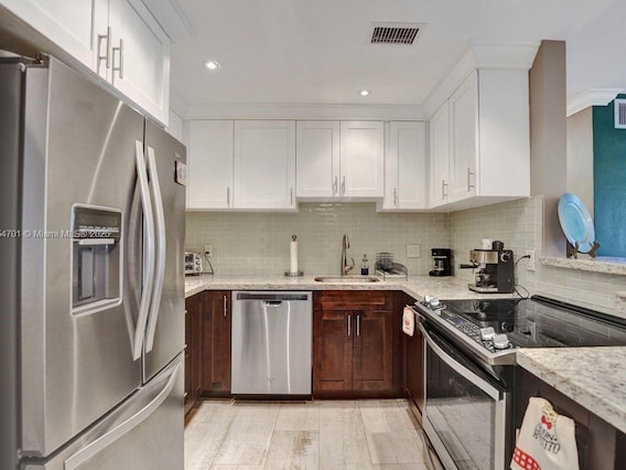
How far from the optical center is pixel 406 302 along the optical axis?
2.42m

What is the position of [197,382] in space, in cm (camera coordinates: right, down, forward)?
(-84, 108, 250)

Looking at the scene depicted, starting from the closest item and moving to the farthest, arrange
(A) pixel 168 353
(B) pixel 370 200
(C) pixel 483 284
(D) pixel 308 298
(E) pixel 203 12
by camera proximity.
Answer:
1. (A) pixel 168 353
2. (E) pixel 203 12
3. (C) pixel 483 284
4. (D) pixel 308 298
5. (B) pixel 370 200

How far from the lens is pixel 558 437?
0.77 metres

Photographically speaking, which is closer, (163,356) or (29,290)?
(29,290)

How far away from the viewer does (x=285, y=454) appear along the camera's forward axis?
1951 millimetres

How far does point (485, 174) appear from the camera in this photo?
1948 millimetres

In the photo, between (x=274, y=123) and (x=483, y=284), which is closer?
(x=483, y=284)

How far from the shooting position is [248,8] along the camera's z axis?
162 centimetres

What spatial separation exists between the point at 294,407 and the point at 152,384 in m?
1.48

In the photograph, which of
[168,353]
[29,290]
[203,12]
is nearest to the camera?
[29,290]

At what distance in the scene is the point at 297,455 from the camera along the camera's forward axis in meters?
1.94

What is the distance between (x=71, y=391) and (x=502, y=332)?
4.60ft

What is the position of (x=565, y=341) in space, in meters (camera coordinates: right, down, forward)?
(0.87, 0.36, 1.11)

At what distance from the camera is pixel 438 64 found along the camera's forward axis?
210 centimetres

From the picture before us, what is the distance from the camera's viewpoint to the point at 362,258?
10.4 feet

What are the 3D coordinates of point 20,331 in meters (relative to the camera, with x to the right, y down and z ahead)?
(-0.67, 0.22, 0.79)

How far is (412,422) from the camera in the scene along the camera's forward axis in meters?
2.23

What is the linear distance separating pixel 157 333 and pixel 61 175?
690 mm

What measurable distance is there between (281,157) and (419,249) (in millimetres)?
1536

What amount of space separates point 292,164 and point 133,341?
2.02m

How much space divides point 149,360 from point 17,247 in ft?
2.02

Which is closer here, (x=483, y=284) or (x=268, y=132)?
(x=483, y=284)
